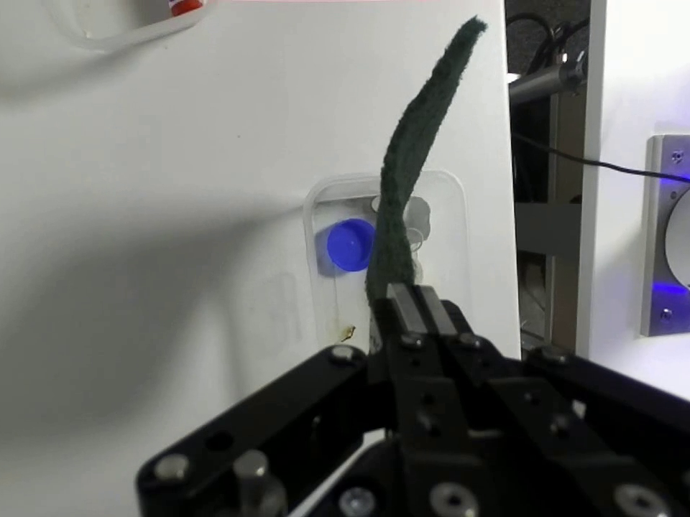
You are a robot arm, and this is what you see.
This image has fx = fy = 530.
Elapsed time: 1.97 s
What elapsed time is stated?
1.97 s

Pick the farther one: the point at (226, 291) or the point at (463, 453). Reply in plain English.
The point at (226, 291), by depth.

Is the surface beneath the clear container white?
Yes, the surface beneath the container is white.

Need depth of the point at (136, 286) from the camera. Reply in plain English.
356 mm, roughly.

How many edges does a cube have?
Twelve edges

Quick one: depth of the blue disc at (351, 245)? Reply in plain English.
380 mm or so.

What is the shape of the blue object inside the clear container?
The blue object is round.

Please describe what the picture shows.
The picture shows a black mechanical gripper with a strip of dark green material at its tips, above a pale tabletop on which a translucent container holds a blue cap and other small items.

